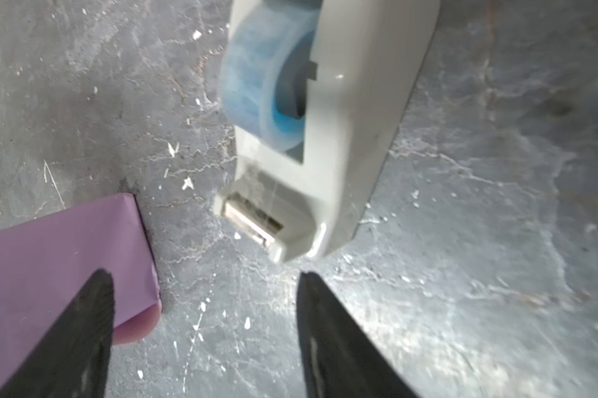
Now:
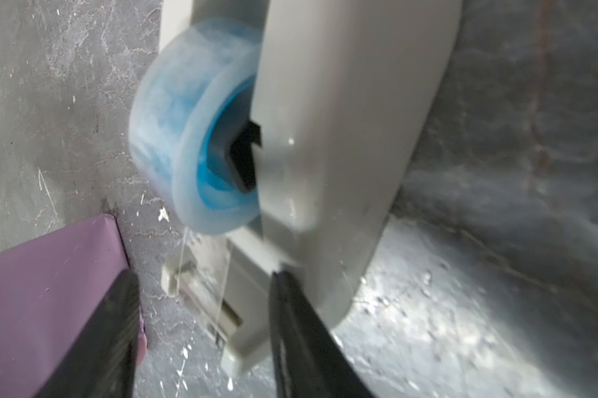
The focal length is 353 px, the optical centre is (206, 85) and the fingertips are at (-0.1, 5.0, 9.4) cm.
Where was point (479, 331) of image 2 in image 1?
[452, 226]
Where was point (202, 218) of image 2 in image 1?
[273, 135]
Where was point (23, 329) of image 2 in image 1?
[57, 286]
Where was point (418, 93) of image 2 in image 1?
[413, 55]
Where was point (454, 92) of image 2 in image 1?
[435, 57]
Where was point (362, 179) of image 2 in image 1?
[376, 112]
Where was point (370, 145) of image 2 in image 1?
[383, 87]
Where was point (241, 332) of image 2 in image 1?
[284, 232]
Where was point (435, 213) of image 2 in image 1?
[422, 145]
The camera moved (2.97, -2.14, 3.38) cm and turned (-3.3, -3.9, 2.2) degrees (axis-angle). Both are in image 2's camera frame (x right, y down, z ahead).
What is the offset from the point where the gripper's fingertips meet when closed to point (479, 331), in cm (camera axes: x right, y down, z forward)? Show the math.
In image 1: (452, 226)
Lens distortion: small
Corrected for the turn = (452, 226) rotated by (3.3, 3.9, -2.2) degrees = (489, 199)
Disparity in y = 199 - 331 = -132 px
Pixels from centre = 199 - 85 = 114 px
Depth = (focal length * move down - pixels from centre * move ahead) / disparity = (353 * (-2.14) - 114 * 3.38) / (-132) = (-755.42 - 385.32) / (-132) = -1140.74 / (-132) = 8.6 cm
Right of the camera ≈ 6.7 cm
Down from the camera ≈ 5.7 cm
From the fingertips = (right, down, depth) - fingertips = (6.7, 5.7, 8.6) - (-0.1, 5.0, 9.4) = (6.8, 0.7, -0.8) cm
Is that point where the fingertips would close? no
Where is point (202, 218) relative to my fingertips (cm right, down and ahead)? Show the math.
In image 1: (273, 135)
Lens distortion: small
Corrected for the turn = (273, 135) rotated by (3.3, 3.9, -2.2) degrees = (299, 112)
Disparity in y = 112 - 218 = -106 px
Pixels from centre = 112 - 85 = 27 px
Depth = (focal length * move down - pixels from centre * move ahead) / disparity = (353 * (-2.14) - 27 * 3.38) / (-106) = (-755.42 - 91.26) / (-106) = -846.68 / (-106) = 8.0 cm
Right of the camera ≈ -0.1 cm
Down from the camera ≈ 2.8 cm
From the fingertips = (right, down, depth) - fingertips = (-0.1, 2.8, 8.0) - (-0.1, 5.0, 9.4) = (0.0, -2.2, -1.4) cm
Is that point where the fingertips would close? no
